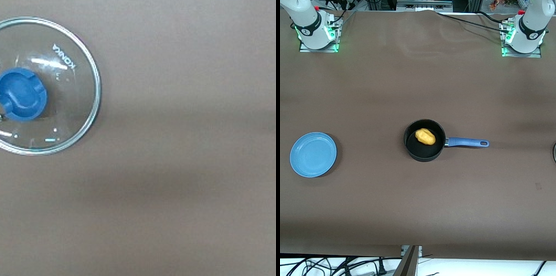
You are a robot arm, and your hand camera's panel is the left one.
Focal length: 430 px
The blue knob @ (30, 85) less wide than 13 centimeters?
yes

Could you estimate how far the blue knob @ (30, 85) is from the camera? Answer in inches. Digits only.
19.9

